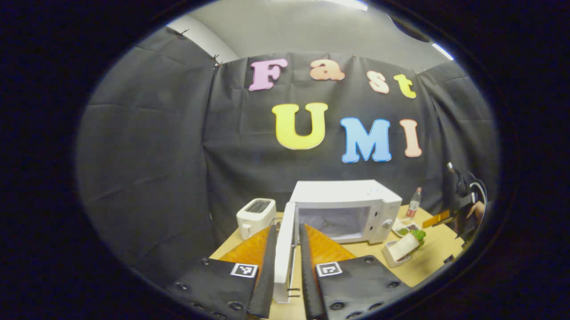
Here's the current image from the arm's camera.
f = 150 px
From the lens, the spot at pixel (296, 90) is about 83.4 centimeters away.
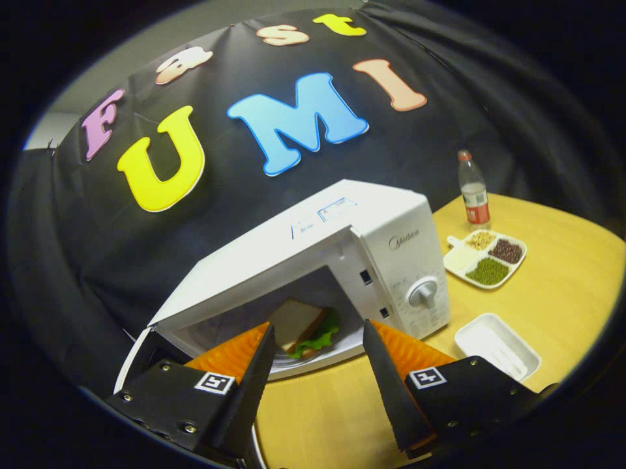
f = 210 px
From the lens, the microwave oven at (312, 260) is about 19.9 centimeters away.
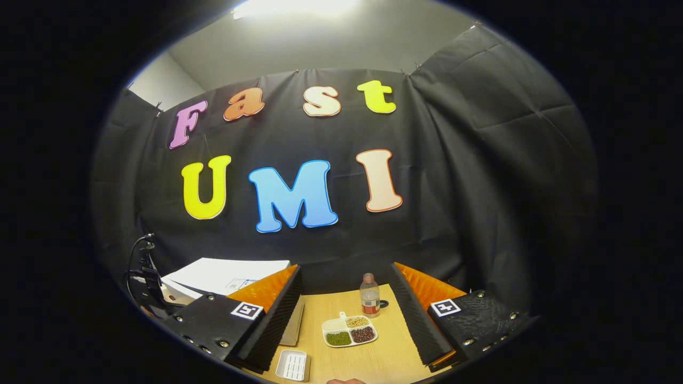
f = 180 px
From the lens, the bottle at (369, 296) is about 42.4 centimeters away.
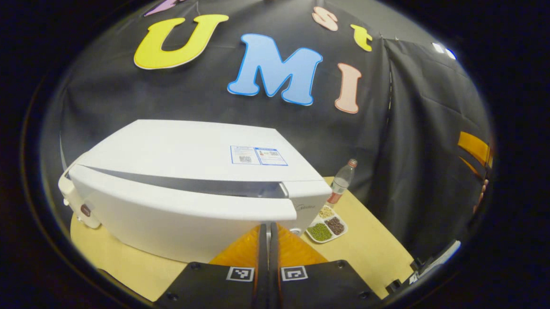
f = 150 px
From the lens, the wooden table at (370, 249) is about 35.1 centimeters away.
